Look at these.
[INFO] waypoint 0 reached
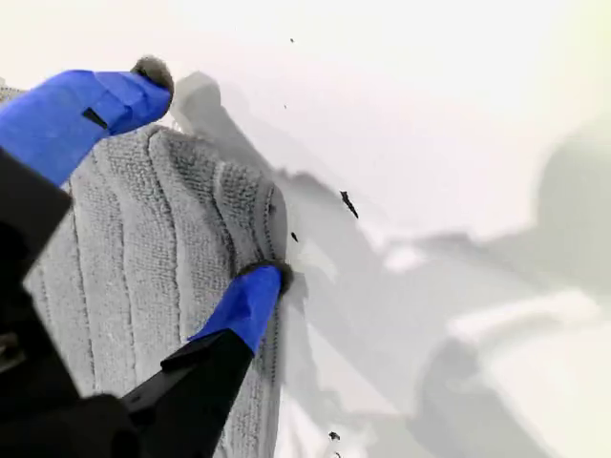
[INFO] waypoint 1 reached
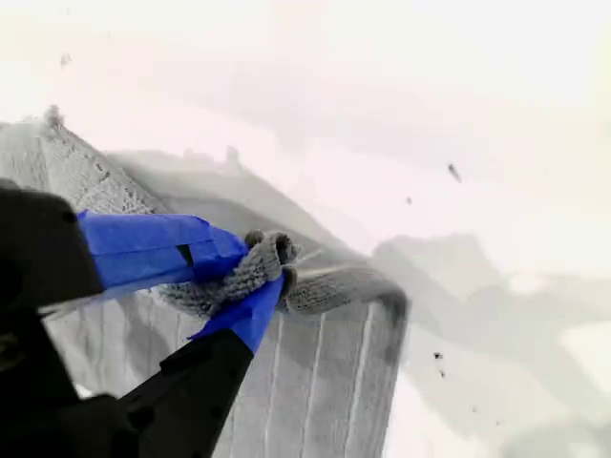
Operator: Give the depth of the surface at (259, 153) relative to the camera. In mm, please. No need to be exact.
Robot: 200 mm
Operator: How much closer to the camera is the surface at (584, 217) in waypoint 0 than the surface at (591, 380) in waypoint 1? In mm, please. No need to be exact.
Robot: 66 mm
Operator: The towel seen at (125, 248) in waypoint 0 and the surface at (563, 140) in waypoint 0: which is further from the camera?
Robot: The towel seen at (125, 248) in waypoint 0
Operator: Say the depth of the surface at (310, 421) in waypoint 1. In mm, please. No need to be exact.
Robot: 220 mm
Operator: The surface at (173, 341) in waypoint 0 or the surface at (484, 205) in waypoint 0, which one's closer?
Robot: The surface at (484, 205) in waypoint 0
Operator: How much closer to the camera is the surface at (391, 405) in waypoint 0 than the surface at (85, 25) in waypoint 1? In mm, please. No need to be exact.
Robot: 83 mm
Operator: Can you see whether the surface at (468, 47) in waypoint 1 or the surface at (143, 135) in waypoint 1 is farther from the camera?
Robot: The surface at (143, 135) in waypoint 1
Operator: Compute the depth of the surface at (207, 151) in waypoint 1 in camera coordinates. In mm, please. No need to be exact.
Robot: 212 mm
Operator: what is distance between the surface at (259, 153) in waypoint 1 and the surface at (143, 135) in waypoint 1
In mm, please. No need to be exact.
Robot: 71 mm
